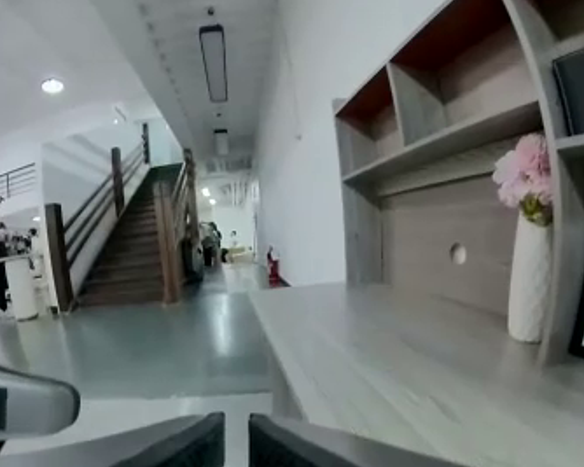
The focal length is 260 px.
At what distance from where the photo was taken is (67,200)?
2661mm

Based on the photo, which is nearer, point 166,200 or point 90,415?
point 90,415

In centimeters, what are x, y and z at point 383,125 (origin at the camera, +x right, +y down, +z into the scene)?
(29.1, -34.2, 82.9)

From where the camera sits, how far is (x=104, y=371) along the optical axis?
105.0cm

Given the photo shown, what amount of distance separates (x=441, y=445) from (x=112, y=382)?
1.389 meters

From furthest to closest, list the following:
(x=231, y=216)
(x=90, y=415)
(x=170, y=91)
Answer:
(x=231, y=216) > (x=170, y=91) > (x=90, y=415)

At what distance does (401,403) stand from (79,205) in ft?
13.318

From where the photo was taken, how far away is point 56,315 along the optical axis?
209.6 centimetres

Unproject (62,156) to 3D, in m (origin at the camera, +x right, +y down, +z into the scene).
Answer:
(-2.876, -1.156, 2.640)

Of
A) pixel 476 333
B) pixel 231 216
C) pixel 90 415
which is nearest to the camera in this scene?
pixel 476 333

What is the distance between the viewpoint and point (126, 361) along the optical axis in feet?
3.888

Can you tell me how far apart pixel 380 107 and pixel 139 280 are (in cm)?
300.7

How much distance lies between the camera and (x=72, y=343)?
1.408m

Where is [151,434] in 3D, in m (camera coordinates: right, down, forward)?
(-0.046, 0.067, 0.064)

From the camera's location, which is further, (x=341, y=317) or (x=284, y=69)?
(x=284, y=69)

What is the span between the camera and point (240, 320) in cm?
190.2

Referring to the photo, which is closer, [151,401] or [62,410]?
[62,410]

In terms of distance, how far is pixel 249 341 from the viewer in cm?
147.4

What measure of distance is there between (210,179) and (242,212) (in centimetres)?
81.0

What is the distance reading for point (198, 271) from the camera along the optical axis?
3.632 metres

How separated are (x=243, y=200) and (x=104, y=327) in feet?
10.625

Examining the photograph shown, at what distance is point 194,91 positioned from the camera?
10.264 ft

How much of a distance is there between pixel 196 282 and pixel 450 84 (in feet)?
11.849
